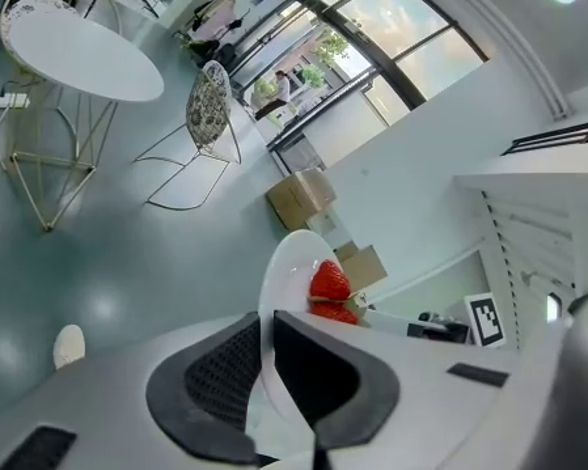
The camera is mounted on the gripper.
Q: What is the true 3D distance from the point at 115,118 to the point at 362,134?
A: about 3.40 m
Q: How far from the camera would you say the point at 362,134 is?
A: about 3.12 m
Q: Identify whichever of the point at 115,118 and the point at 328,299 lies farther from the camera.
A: the point at 115,118
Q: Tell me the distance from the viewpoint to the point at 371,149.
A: about 2.93 m
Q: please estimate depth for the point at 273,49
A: about 2.79 m
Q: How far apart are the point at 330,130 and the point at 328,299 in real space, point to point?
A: about 3.72 m
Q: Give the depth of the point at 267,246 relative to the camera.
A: about 1.89 m
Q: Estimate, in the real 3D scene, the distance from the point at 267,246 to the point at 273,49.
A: about 3.67 m
